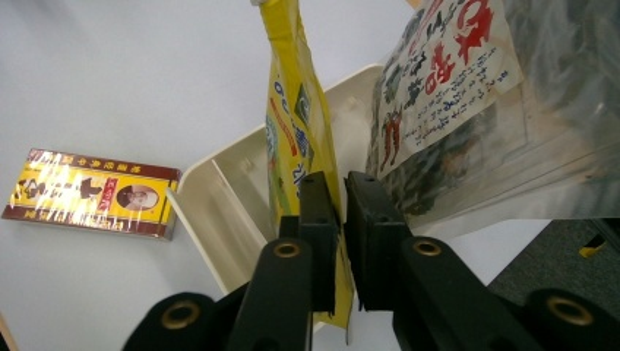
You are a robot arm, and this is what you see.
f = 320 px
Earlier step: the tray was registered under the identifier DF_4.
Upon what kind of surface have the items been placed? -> The items are on a plain white tabletop.
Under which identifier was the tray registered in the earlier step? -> The tray was registered under the identifier DF_4.
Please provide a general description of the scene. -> Black gripper jaws are positioned around a yellow package held upright over a cream-coloured, divided tray. A clear plastic package with red and dark lettering stands to the right, and a small dark red and yellow box lies to the left. The items are on a white table, with a dark grey floor visible at the lower right.
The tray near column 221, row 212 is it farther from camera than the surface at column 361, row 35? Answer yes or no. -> No.
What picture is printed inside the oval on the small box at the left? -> A portrait of a person
